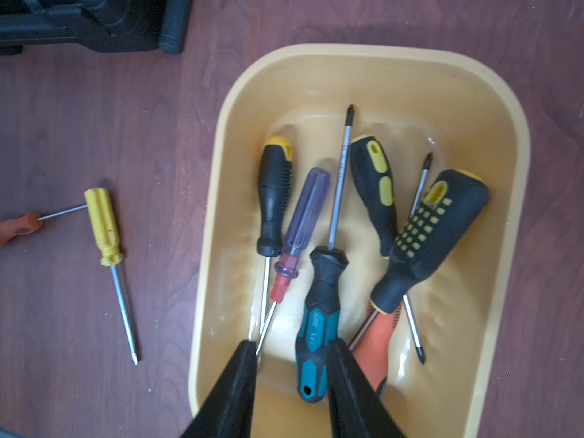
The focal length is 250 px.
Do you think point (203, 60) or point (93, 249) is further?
point (93, 249)

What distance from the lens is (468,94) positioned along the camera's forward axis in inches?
5.31

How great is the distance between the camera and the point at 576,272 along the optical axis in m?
0.177

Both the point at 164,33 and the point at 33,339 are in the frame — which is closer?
the point at 164,33

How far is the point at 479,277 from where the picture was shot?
0.449ft

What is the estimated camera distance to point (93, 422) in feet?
0.848

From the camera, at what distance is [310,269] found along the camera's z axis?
0.204m

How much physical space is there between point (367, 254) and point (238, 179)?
11.3 centimetres

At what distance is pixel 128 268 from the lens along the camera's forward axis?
240mm

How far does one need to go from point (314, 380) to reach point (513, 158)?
17.4 cm

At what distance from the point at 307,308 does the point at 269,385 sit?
0.081 m

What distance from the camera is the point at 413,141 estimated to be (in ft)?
0.606

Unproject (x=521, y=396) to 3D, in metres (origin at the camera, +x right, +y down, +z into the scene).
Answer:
(0.174, 0.126, 0.188)

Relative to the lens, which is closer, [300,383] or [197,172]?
[300,383]

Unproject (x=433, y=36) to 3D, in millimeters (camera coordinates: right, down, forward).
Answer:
(108, -129, 183)

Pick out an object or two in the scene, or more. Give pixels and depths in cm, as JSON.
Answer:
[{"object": "teal-and-black screwdriver", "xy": [320, 304], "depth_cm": 17.7}, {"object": "storage box", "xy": [216, 212], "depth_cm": 15.0}]

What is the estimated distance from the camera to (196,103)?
0.217 meters

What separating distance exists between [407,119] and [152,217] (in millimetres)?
233
